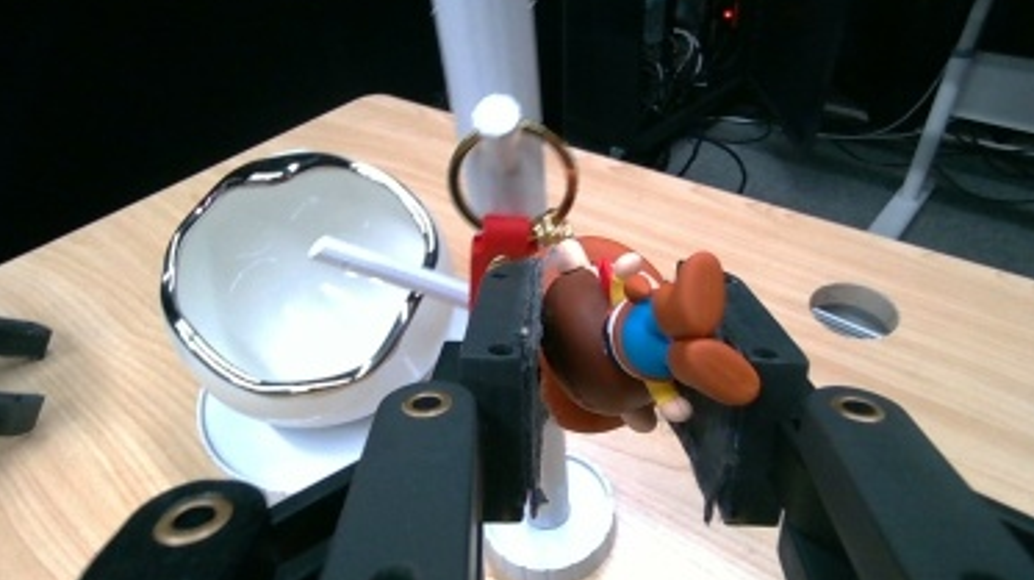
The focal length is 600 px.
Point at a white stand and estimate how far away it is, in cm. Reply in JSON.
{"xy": [547, 550], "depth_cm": 24.8}
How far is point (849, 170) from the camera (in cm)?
169.2
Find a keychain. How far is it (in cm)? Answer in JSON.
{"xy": [633, 342], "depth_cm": 9.0}
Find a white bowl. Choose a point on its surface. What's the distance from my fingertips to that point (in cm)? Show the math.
Where the fingertips would meet: pixel (603, 326), depth ≈ 11.2 cm
White bowl: pixel (300, 337), depth ≈ 31.8 cm
Ahead = object depth − fingertip depth = 31.8 − 11.2 = 20.6 cm
Right of the fingertips ≈ -14.4 cm
Down from the fingertips ≈ 1.8 cm
Total distance = √(ahead² + right² + down²) = √(20.6² + (-14.4)² + 1.8²) = 25.2 cm
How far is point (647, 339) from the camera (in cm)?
8.8
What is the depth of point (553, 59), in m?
1.690
